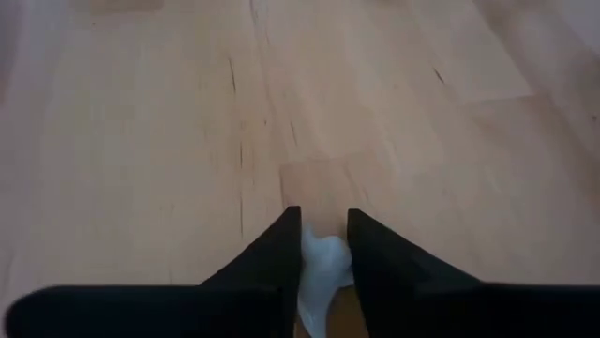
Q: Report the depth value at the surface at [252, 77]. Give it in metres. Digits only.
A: 0.132
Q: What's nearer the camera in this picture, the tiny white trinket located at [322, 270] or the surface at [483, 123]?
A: tiny white trinket located at [322, 270]
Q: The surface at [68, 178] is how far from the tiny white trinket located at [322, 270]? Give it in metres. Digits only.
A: 0.098
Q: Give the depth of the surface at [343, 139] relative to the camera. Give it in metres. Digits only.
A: 0.122
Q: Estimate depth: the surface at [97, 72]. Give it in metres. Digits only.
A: 0.129
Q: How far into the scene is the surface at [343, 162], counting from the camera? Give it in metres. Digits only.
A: 0.118
